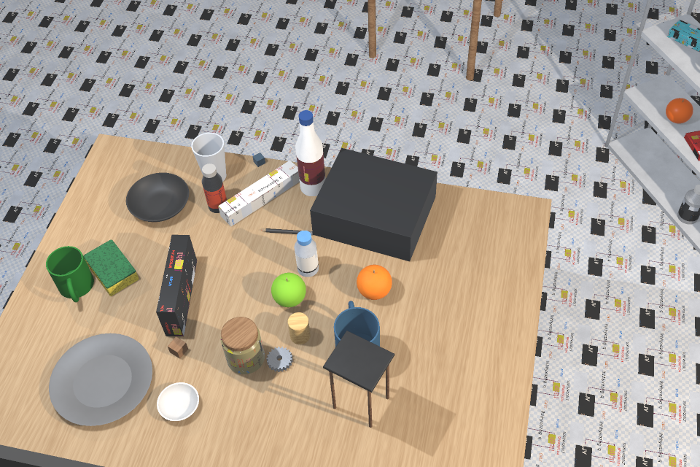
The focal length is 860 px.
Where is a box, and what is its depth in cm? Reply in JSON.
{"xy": [176, 286], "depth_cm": 172.3}
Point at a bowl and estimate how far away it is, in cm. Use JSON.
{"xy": [157, 197], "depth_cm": 198.4}
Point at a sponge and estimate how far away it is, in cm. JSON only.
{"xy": [111, 267], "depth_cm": 182.9}
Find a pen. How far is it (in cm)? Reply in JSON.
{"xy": [283, 231], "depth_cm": 190.6}
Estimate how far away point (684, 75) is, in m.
2.43
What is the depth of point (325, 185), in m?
1.88
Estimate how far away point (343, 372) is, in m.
1.51
